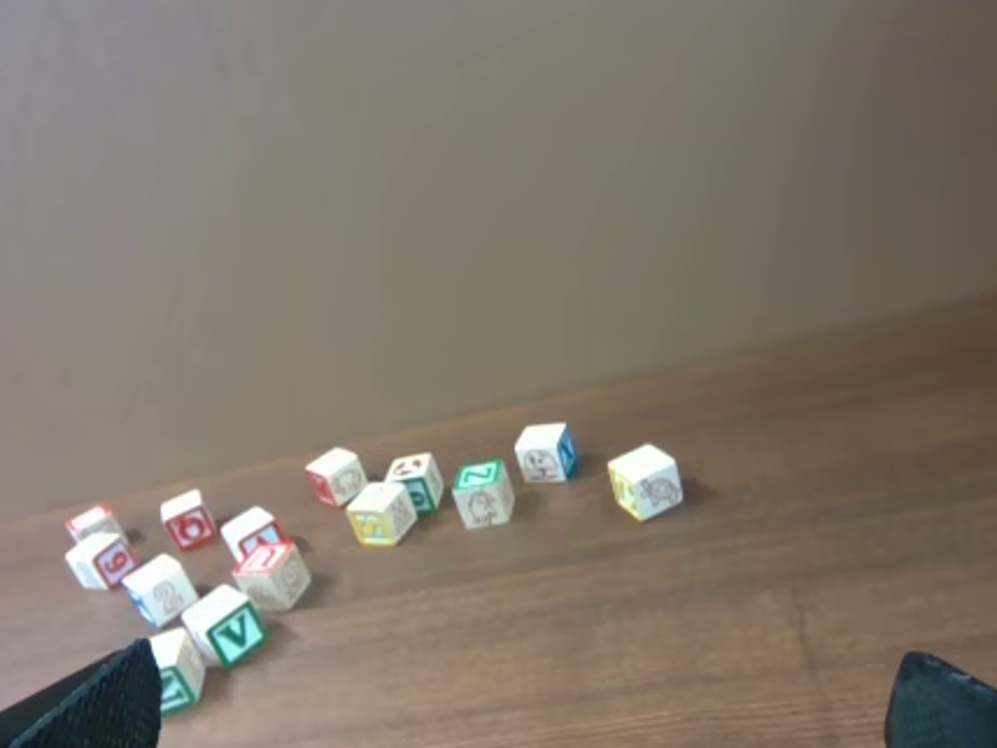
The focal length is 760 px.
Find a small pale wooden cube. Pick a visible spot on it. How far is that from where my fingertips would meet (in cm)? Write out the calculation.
Where the fingertips would meet: at (522, 687), depth ≈ 9.5 cm
Small pale wooden cube: at (161, 590), depth ≈ 47.5 cm
Ahead = object depth - fingertip depth = 47.5 - 9.5 = 38.0 cm
Right of the fingertips ≈ -22.8 cm
Down from the fingertips ≈ 7.9 cm
Total distance = sqrt(ahead^2 + right^2 + down^2) = sqrt(38.0^2 + (-22.8)^2 + 7.9^2) = 45.0 cm
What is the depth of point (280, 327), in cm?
62.5
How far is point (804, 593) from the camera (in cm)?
35.7
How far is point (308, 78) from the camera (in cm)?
53.7
